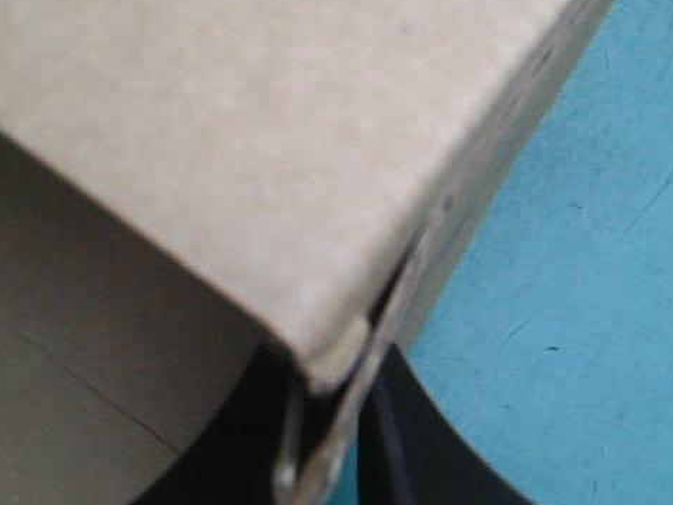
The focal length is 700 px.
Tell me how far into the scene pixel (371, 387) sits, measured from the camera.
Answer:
103 mm
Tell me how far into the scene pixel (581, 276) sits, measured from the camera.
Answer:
268 mm
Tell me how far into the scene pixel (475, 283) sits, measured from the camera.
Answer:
266 mm
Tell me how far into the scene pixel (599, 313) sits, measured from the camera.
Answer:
264 mm
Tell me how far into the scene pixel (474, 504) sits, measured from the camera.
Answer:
75 mm
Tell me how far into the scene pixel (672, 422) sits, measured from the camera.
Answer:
254 mm
